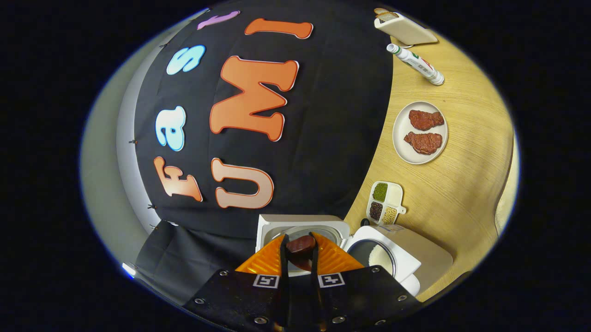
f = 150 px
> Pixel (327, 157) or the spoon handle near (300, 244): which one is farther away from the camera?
pixel (327, 157)
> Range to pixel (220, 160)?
58.4 cm
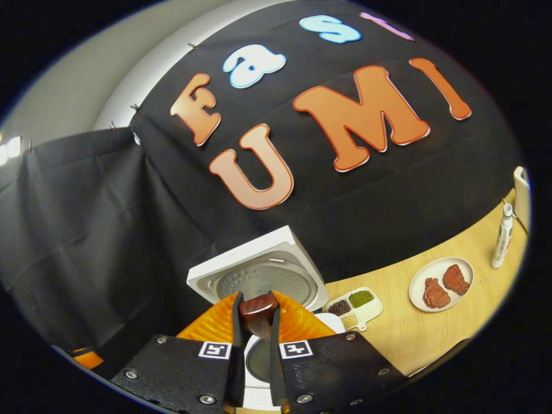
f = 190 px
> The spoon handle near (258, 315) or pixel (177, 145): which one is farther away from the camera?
pixel (177, 145)
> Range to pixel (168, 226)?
72.4 cm
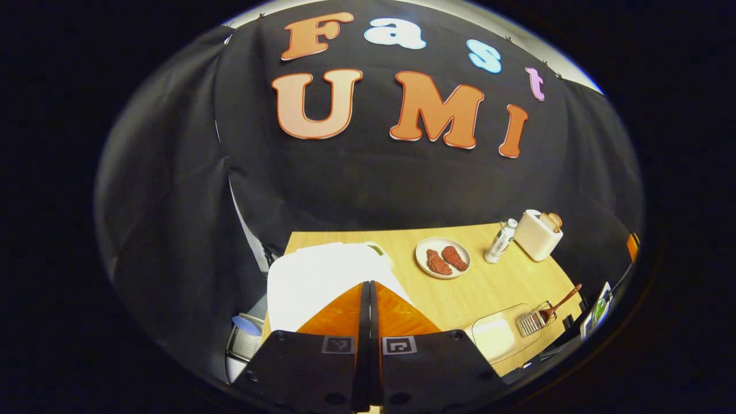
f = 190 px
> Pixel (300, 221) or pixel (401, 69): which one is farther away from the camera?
pixel (300, 221)
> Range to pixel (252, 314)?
79.9 cm
